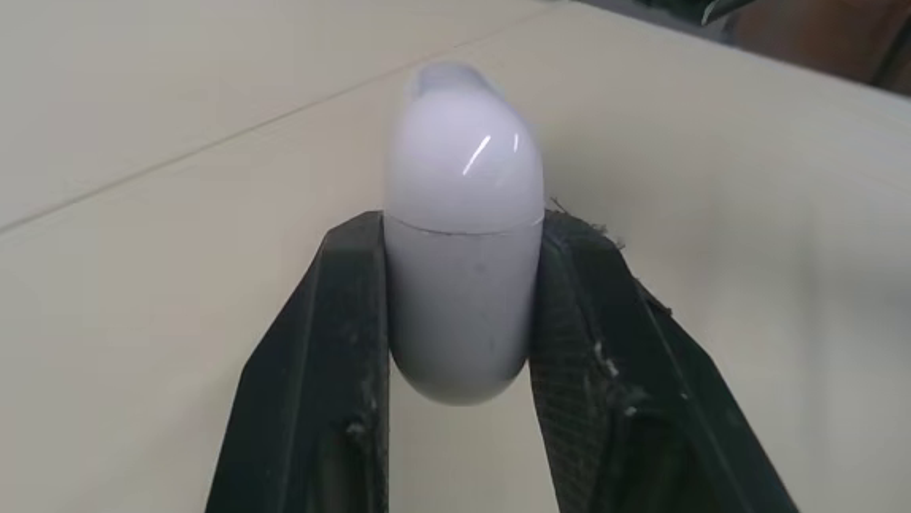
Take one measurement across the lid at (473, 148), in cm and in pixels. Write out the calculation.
True size ≈ 1.8 cm
Edge pixels: (391, 148), (537, 148)
Size in pixels = 537 − 391 = 146 px
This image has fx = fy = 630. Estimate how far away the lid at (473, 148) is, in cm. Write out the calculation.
Distance = focal length × true size ÷ size in pixels = 630 × 1.8 ÷ 146 = 7.8 cm
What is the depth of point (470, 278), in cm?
7.4
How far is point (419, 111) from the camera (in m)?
0.079
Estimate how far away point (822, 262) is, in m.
0.288
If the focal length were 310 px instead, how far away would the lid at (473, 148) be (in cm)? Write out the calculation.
Distance = focal length × true size ÷ size in pixels = 310 × 1.8 ÷ 146 = 3.8 cm
